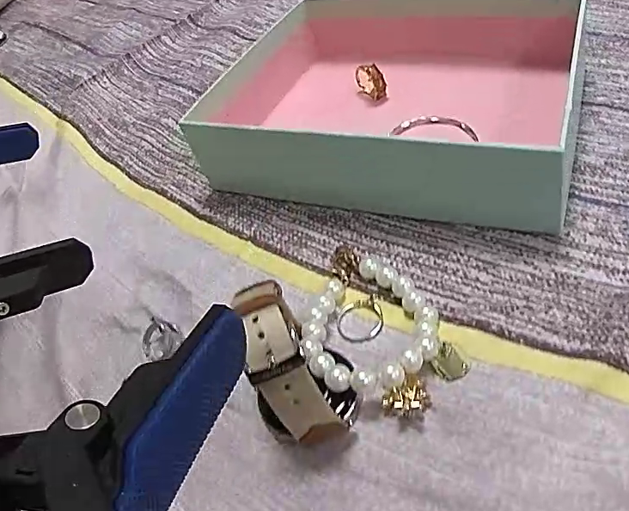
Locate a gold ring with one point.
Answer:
[372, 80]

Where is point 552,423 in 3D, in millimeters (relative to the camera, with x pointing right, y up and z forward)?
(78, -61, 163)

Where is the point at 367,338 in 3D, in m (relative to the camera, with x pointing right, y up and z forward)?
(0.020, -0.034, 0.211)

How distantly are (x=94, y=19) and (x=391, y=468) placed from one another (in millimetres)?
553

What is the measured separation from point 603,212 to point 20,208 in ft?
1.161

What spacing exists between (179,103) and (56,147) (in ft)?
0.338

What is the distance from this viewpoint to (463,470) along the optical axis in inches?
6.42

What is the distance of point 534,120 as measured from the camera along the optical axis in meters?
0.264

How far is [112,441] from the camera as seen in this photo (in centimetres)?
7.9

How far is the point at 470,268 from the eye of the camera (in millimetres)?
218

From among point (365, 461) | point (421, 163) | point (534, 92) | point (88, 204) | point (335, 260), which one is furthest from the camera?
point (88, 204)

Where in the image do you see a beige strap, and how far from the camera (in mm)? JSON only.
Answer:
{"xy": [295, 378], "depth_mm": 156}

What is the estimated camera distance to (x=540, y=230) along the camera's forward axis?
0.214m

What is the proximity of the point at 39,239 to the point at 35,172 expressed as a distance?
0.075 meters

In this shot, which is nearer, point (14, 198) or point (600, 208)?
point (600, 208)

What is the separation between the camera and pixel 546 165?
185 mm

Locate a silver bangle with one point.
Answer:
[434,126]

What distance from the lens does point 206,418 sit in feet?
0.328

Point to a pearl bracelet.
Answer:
(427, 329)

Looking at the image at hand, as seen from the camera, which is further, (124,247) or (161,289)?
(124,247)

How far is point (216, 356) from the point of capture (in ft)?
0.347
